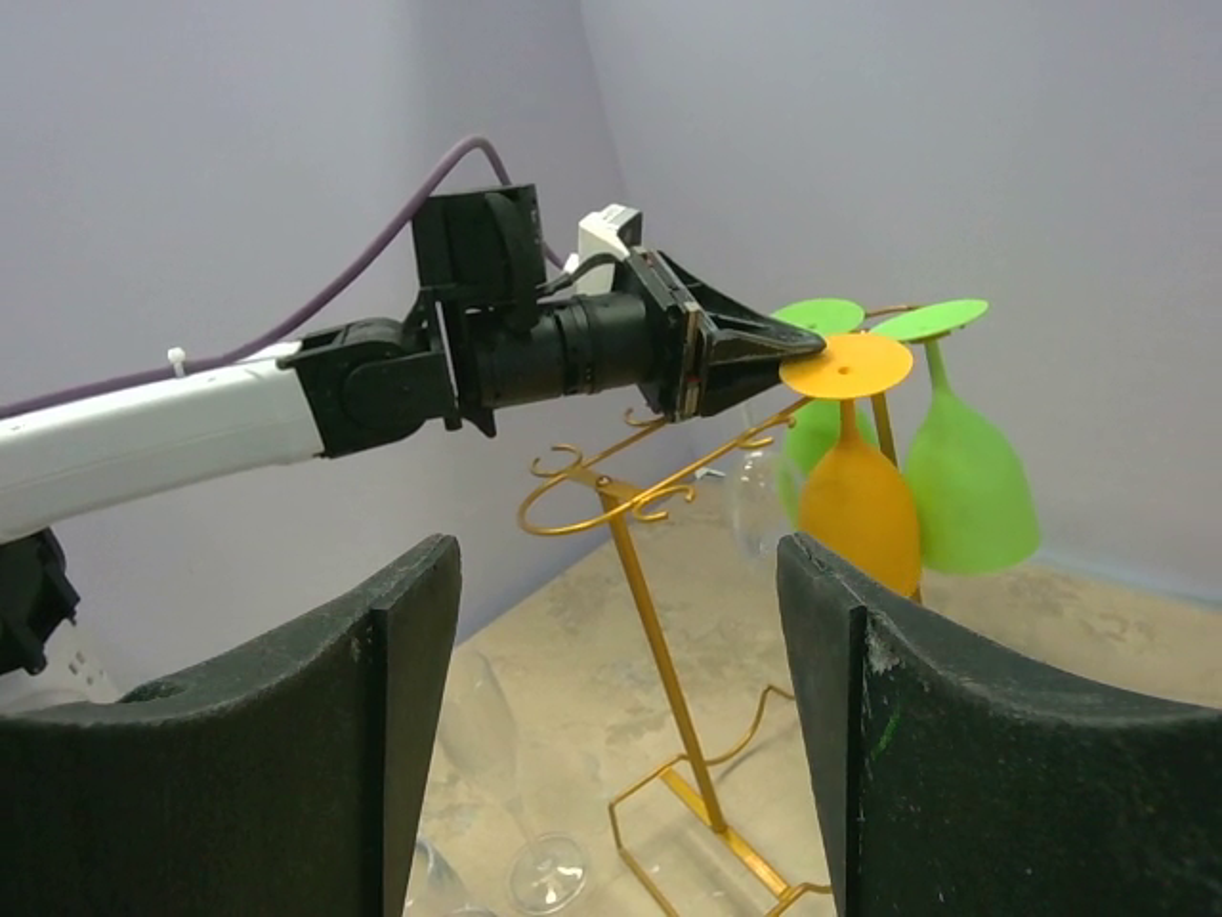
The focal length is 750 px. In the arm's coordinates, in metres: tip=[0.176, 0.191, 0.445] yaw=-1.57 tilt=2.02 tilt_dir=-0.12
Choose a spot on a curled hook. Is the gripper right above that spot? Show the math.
Curled hook: pixel (659, 491)
Where the gripper would land: below the image
Offset right in the image ≈ -0.009 m
Offset up in the image ≈ 0.227 m
Image right, in the arm's axes = (cos(yaw), sin(yaw)) = (cos(-1.57), sin(-1.57)) = (0.001, -1.000)
Image up, in the arm's axes = (-sin(yaw), cos(yaw)) = (1.000, 0.001)
Move = offset right × image right + offset up × image up = -0.009 × (0.001, -1.000) + 0.227 × (1.000, 0.001) = (0.227, 0.009) m
New position = tip + move = (0.176, 0.191) + (0.227, 0.009) = (0.403, 0.200) m
Distance to move = √(0.227² + 0.009²) = 0.227 m
Lined up (within 0.02 m)? 0.227 ≥ 0.02, so no
